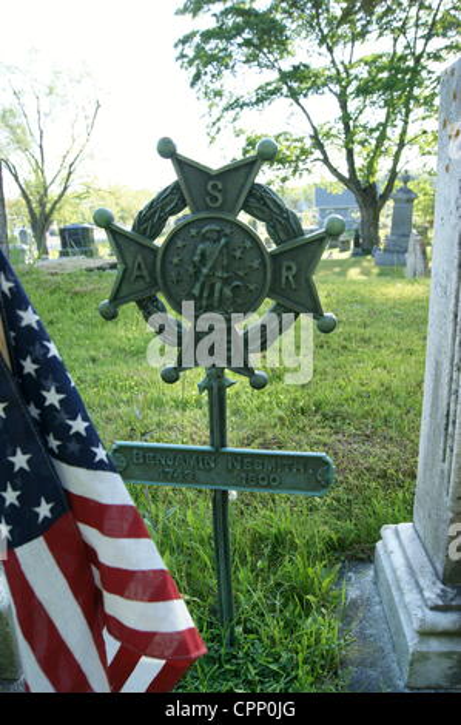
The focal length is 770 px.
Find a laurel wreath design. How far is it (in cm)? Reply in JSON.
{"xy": [253, 207], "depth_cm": 87.9}
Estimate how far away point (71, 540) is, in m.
0.745
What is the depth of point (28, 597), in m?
0.739
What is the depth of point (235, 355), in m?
0.915
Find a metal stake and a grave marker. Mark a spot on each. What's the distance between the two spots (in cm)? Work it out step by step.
Metal stake: pixel (219, 500), depth ≈ 95.6 cm
Grave marker: pixel (224, 292), depth ≈ 89.1 cm
Offset in the image plane ≈ 25.2 cm
Depth offset = 95.6 − 89.1 = 6.5 cm
Total distance = √(offset in the image plane² + depth offset²) = √(25.2² + 6.5²) = 26.0 cm
